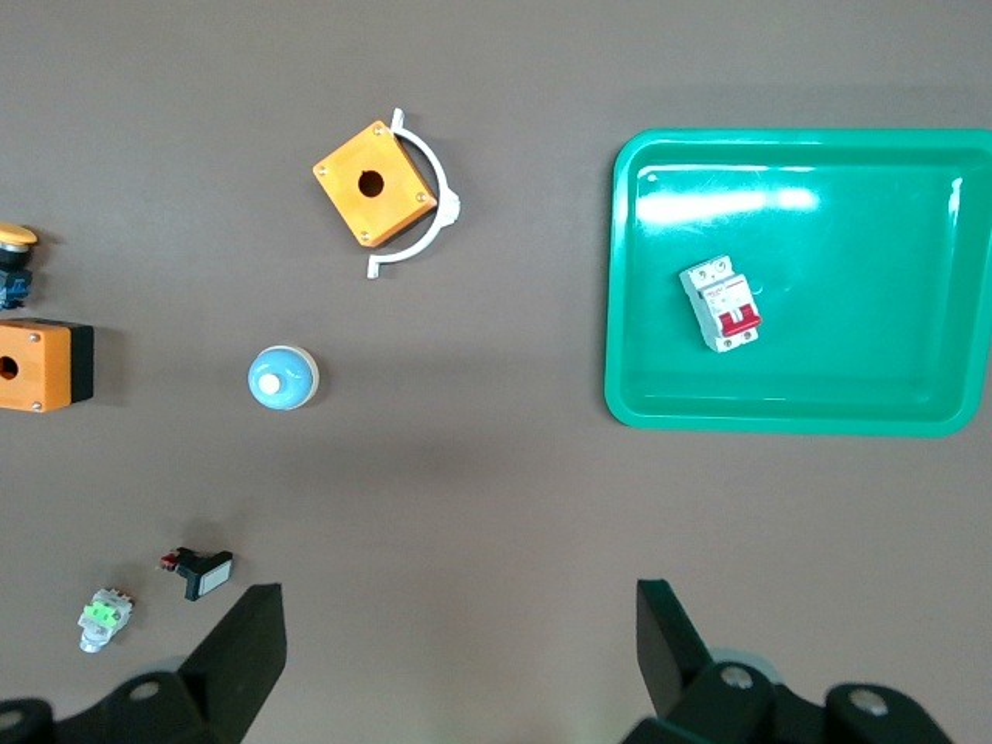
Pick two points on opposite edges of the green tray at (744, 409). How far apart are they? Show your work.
True size ≈ 26.6 cm
Opposite edges: (797, 129), (797, 433)
Size in the image = 433 - 129 = 304 px
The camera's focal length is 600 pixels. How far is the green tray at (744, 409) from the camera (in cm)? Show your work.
Distance from the camera = focal length · true size / size in the image = 600 · 26.6 / 304 = 52.5 cm
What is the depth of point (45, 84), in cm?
56.1
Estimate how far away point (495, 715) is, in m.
0.647
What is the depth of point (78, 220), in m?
0.582
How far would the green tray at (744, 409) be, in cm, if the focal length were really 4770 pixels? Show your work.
Distance from the camera = focal length · true size / size in the image = 4770 · 26.6 / 304 = 417.4 cm
